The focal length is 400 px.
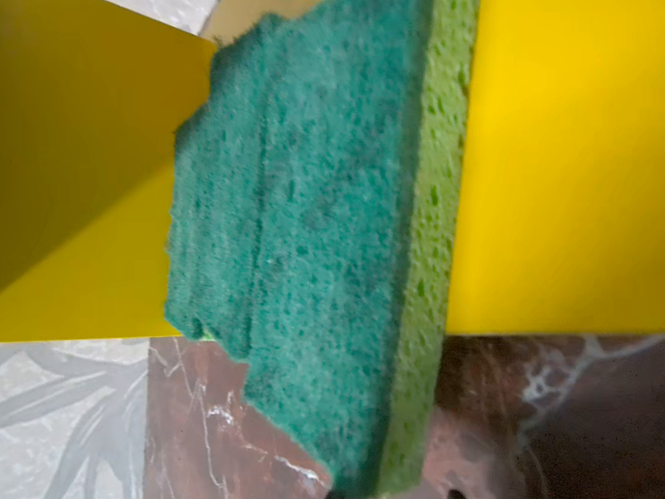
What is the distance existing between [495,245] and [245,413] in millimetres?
196

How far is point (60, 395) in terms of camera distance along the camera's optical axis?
524 mm

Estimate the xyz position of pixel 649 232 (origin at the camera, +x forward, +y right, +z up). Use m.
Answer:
(0.059, 0.052, 0.003)

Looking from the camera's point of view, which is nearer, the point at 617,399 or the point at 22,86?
the point at 617,399

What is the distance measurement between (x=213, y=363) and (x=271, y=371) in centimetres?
18.4

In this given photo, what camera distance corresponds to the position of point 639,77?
0.063m

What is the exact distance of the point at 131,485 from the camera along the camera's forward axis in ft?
1.815

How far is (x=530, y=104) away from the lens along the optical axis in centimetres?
8.0

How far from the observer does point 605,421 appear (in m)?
0.072

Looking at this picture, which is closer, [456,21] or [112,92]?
[456,21]

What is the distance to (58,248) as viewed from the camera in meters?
0.255

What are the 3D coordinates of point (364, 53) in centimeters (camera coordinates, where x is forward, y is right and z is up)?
(9.6, 0.8, 4.2)

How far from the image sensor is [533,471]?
84 millimetres

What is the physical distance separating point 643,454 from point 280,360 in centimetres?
9.3

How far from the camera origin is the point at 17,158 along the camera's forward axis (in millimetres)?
252

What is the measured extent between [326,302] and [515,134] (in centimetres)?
5.8

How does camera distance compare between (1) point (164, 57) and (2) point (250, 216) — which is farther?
(1) point (164, 57)

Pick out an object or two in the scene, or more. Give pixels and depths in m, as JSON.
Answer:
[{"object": "end sponge", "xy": [326, 227], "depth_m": 0.105}]
